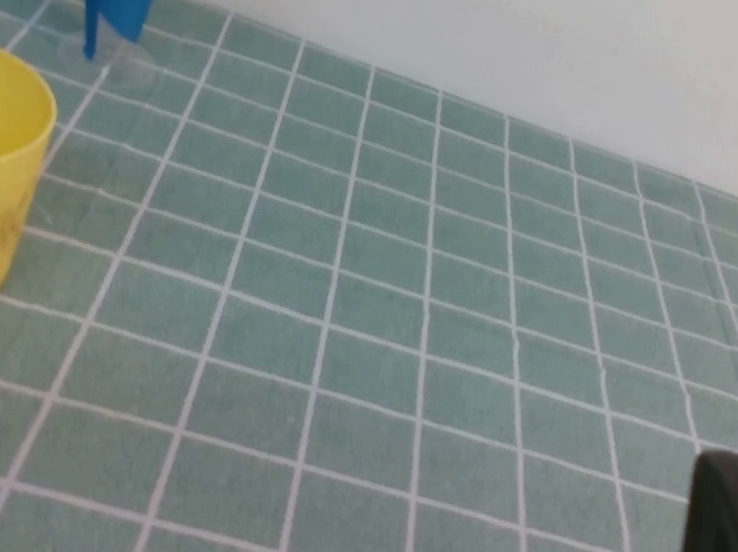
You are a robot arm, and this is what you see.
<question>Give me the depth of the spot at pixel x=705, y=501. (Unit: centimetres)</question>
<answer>Somewhere near 10.7 cm.</answer>
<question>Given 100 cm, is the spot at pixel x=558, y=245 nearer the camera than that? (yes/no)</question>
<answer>Yes</answer>
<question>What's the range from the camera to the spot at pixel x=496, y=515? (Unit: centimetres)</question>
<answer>The depth is 36.9 cm.</answer>
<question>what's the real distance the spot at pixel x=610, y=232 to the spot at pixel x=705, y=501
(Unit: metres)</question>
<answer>It's about 0.459 m.</answer>
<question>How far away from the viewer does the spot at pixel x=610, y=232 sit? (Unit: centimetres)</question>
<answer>55.0 cm.</answer>
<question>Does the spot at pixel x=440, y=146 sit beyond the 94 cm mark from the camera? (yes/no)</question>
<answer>No</answer>
